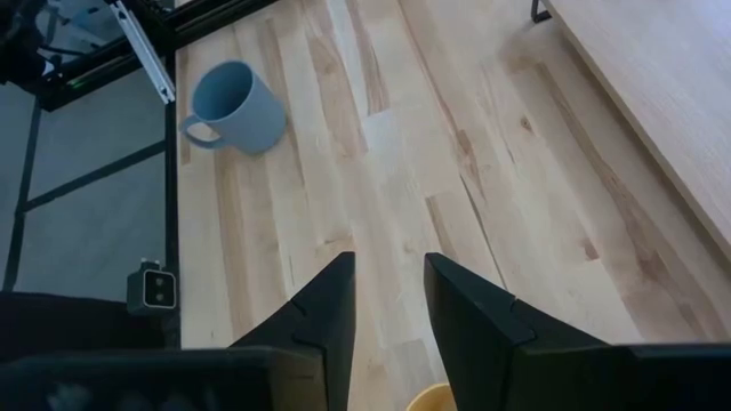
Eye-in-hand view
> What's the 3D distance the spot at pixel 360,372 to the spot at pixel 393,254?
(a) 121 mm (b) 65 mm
a
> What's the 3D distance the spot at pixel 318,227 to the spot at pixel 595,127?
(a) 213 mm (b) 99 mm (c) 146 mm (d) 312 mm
d
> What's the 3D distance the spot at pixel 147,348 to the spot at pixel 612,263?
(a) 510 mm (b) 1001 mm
a
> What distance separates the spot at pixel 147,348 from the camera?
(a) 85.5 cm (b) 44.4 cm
b
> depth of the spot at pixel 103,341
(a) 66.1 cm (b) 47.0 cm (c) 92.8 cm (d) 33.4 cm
b
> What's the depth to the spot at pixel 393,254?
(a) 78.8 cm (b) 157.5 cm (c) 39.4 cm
c
